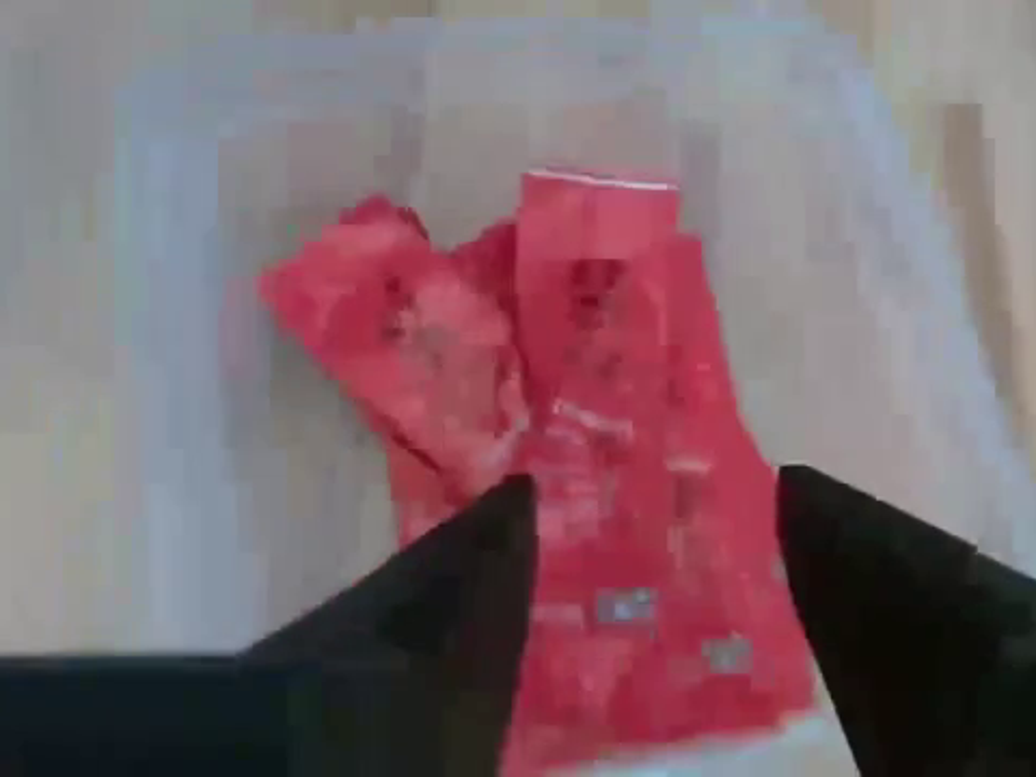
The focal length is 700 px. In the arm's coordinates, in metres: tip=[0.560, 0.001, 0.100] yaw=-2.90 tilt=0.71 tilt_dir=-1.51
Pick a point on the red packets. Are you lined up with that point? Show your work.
Red packets: at (557, 475)
Where the gripper would land if lowered straight down: (596, 558)
Error right in the picture ~ -0.010 m
Error up in the picture ~ 0.021 m
Picture right, in the arm's axes = (cos(yaw), sin(yaw)) = (cos(-2.90), sin(-2.90)) = (-0.971, -0.239)
Picture up, in the arm's axes = (-sin(yaw), cos(yaw)) = (0.239, -0.971)
Move = error right * picture right + error up * picture up = -0.010 * (-0.971, -0.239) + 0.021 * (0.239, -0.971) = (0.015, -0.018) m
Goal = tip + move = (0.560, 0.001) + (0.015, -0.018) = (0.575, -0.017) m
Length of the move = sqrt(0.015**2 + (-0.018)**2) = 0.023 m
Lined up (within 0.02 m)? 0.023 >= 0.02, so no
